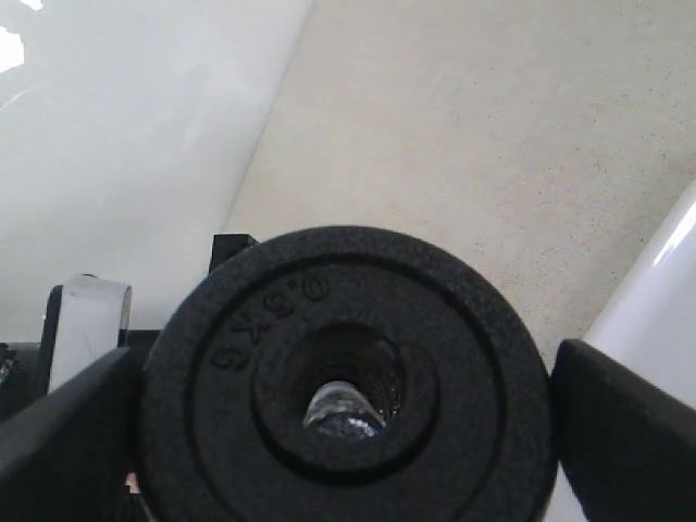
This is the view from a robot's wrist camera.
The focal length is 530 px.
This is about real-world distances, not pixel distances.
pixel 455,443 distance from pixel 511,58	15.8in
real distance pixel 653,73 to pixel 115,85	23.6in
measured depth of pixel 305,286	4.5in
range delta pixel 115,85 minus pixel 455,443	22.8in
Euclidean distance pixel 604,440 to pixel 305,286	2.5in
pixel 511,58 or pixel 604,440 farther away	pixel 511,58
less depth (pixel 483,177 vs pixel 653,73)	pixel 653,73
